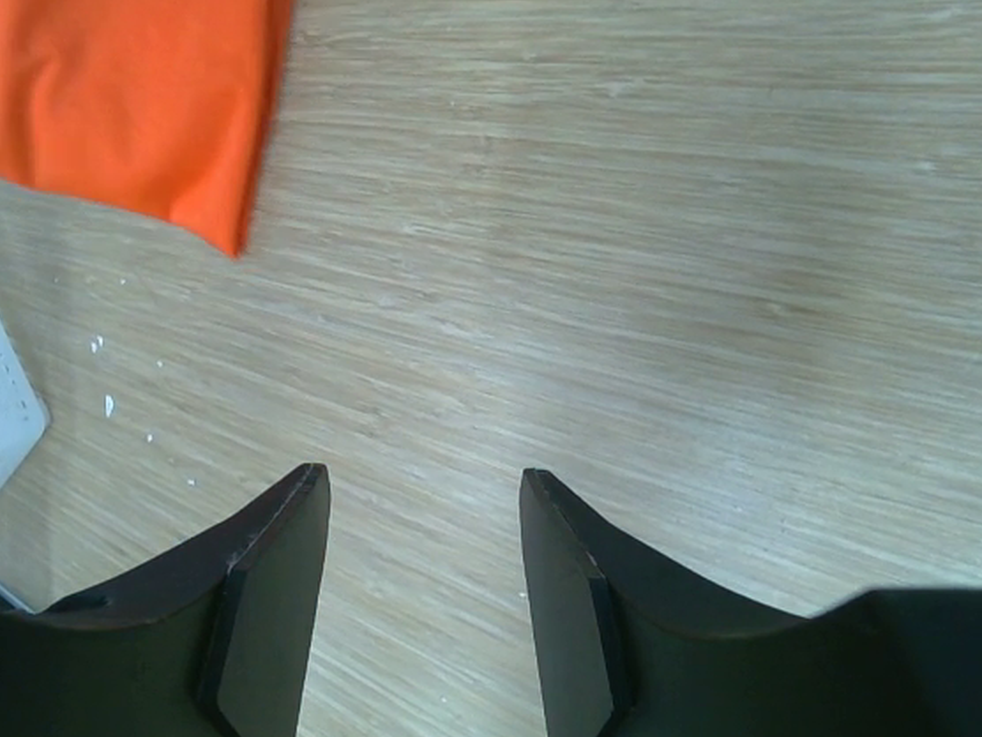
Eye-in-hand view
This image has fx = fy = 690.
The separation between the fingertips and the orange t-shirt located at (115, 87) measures 33 cm.
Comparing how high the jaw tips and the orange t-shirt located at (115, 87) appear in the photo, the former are lower.
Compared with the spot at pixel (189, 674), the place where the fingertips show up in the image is higher.
